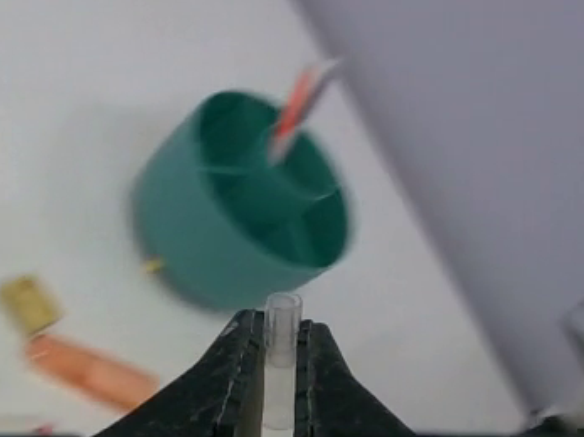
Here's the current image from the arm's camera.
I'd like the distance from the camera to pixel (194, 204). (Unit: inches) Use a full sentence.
The z-distance from the camera to pixel (194, 204) is 16.5 inches.
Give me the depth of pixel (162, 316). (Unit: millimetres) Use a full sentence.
Along the camera's viewing axis, pixel (162, 316) is 458 millimetres out.
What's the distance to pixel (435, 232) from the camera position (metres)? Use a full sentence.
Pixel (435, 232) sits 0.812 metres from the camera.
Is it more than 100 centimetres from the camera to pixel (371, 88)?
No
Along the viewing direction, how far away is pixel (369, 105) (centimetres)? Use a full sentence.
Pixel (369, 105) sits 83.8 centimetres from the camera.
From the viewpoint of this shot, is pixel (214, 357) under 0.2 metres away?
Yes
